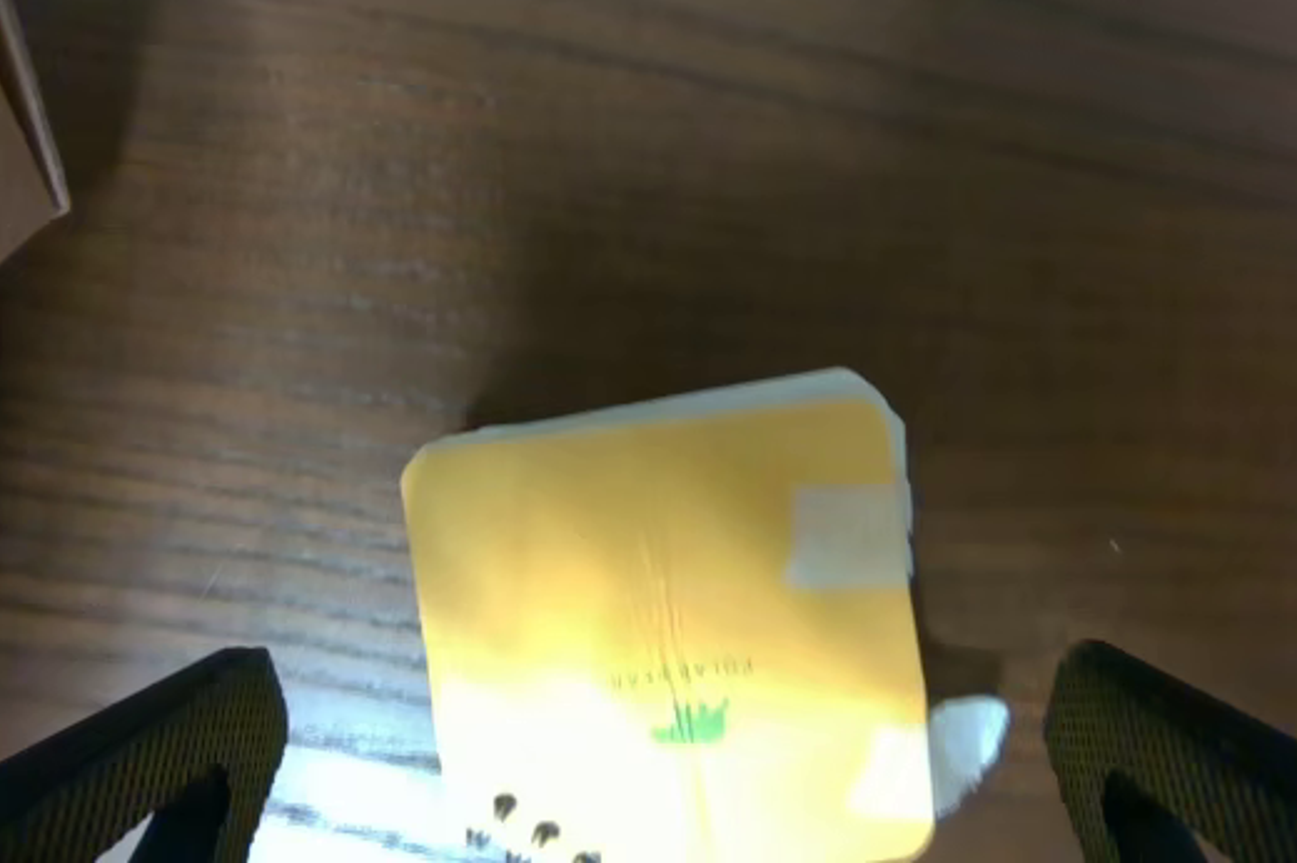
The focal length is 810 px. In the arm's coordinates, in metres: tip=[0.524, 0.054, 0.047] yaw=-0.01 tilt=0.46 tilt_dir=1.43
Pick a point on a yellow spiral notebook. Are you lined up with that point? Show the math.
Yellow spiral notebook: at (662, 539)
Where the gripper would land: (645, 637)
Error right in the picture ≈ 0.003 m
Error up in the picture ≈ 0.016 m
Picture right, in the arm's axes = (cos(yaw), sin(yaw)) = (cos(-0.01), sin(-0.01)) = (1.000, -0.010)
Picture up, in the arm's axes = (-sin(yaw), cos(yaw)) = (0.010, 1.000)
Move = error right * picture right + error up * picture up = 0.003 * (1.000, -0.010) + 0.016 * (0.010, 1.000) = (0.003, 0.016) m
Target = tip + move = (0.524, 0.054) + (0.003, 0.016) = (0.527, 0.070) m
Distance to move = sqrt(0.003^2 + 0.016^2) = 0.016 m
Lined up (within 0.02 m)? 0.016 < 0.02, so yes
